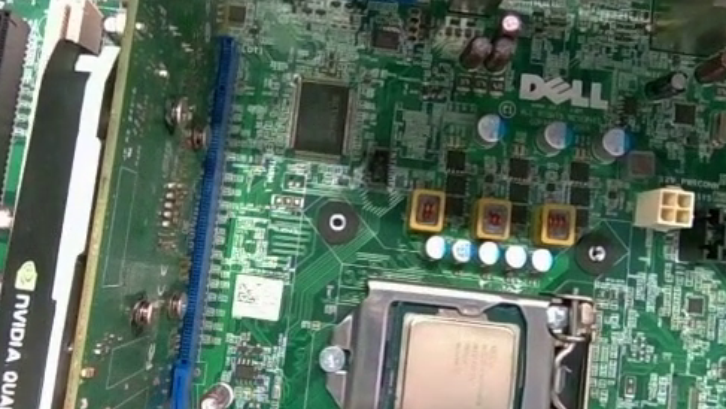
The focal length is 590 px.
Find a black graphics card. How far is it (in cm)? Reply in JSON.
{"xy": [23, 345], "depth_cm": 9.4}
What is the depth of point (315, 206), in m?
0.17
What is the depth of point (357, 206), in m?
0.17
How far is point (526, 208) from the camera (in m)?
0.17
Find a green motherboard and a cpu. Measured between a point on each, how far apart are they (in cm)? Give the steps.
Green motherboard: at (276, 194), depth ≈ 16.8 cm
Cpu: at (461, 367), depth ≈ 16.0 cm
Gap in the image plane ≈ 7.0 cm
Depth gap = 16.8 − 16.0 = 0.8 cm
Straight-line distance = √(gap in the image plane² + depth gap²) = √(7.0² + 0.8²) = 7.0 cm
